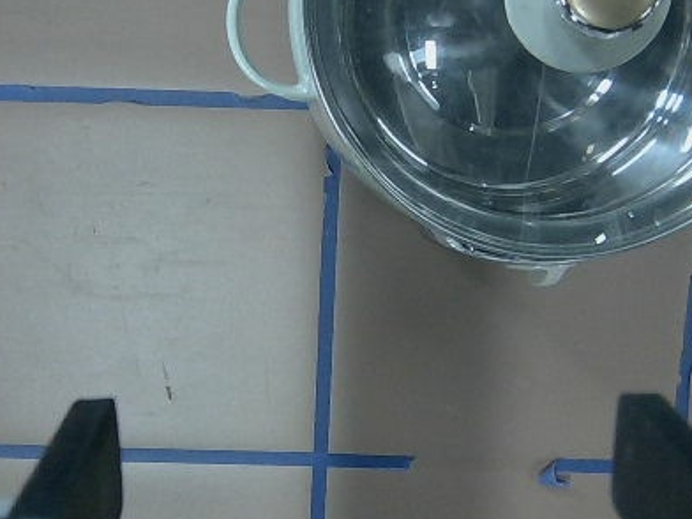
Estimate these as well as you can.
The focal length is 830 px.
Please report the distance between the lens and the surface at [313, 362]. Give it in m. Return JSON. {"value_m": 0.543}
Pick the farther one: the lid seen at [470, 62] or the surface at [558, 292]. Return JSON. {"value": "surface at [558, 292]"}
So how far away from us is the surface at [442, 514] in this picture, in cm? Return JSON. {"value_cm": 56.9}
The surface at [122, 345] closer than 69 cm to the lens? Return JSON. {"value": true}
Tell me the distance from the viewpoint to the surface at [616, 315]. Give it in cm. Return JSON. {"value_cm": 54.6}
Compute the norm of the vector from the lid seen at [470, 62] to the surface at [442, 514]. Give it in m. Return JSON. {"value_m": 0.303}
